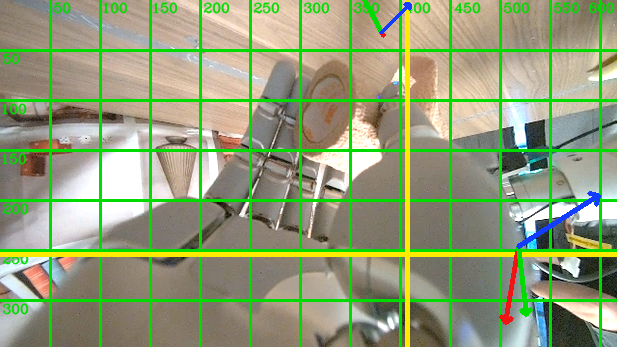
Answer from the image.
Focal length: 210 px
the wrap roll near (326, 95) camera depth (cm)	10.7
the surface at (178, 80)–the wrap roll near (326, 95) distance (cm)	31.3
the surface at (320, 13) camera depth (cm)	22.0
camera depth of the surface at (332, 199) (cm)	12.6
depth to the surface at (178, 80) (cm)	32.0
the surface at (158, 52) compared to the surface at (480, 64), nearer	surface at (158, 52)
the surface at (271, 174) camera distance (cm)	10.9
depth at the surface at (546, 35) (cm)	26.9
